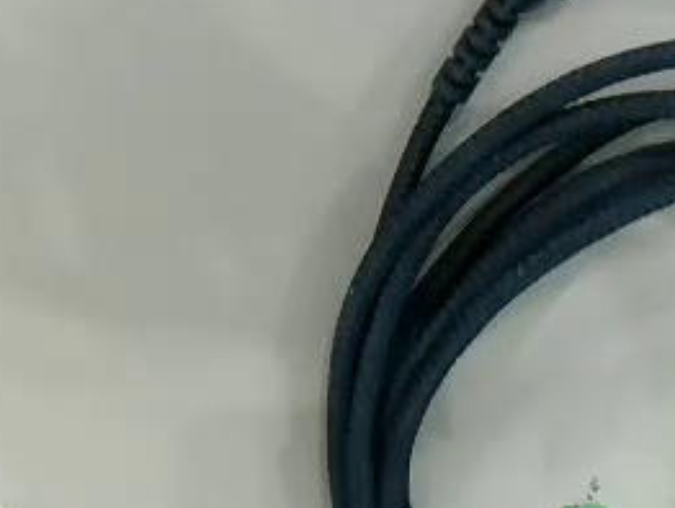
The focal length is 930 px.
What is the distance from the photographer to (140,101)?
14.8 centimetres

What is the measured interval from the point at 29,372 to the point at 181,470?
0.107 feet

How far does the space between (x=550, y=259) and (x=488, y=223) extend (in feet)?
0.039

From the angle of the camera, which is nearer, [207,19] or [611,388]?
[207,19]

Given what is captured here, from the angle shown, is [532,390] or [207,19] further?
[532,390]

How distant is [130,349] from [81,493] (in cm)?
3.0

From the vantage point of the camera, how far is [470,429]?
0.168 metres

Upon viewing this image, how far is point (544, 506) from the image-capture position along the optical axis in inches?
6.83

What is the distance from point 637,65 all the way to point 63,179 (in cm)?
9.7

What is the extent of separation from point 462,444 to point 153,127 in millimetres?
79

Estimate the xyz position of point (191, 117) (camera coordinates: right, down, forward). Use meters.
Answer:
(-0.023, -0.022, 0.149)

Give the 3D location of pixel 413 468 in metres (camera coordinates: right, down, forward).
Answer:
(0.014, 0.039, 0.169)

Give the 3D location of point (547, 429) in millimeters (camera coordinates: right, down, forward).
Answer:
(39, 32, 169)

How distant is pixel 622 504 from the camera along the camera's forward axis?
17.5cm

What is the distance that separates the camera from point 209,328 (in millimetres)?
158

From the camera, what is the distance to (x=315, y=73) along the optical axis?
0.150m

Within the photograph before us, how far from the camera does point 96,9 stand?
5.65 inches

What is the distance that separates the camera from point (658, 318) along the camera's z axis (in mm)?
166

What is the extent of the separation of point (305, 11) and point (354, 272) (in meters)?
0.044

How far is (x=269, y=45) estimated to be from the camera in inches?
5.82
